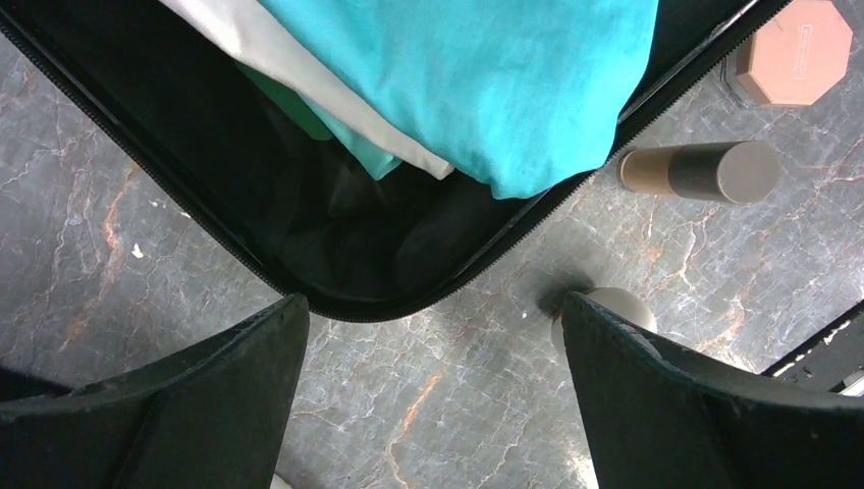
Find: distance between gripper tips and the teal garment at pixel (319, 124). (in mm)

roughly 161 mm

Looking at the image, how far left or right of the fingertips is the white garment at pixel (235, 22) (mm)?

About 94 mm to the left, I think.

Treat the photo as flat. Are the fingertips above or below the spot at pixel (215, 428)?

The fingertips appear above the spot at pixel (215, 428) in the photo.

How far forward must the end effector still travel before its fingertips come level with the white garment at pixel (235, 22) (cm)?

Something like 13.4 cm.

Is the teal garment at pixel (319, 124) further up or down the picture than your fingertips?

The teal garment at pixel (319, 124) is further up in the picture.

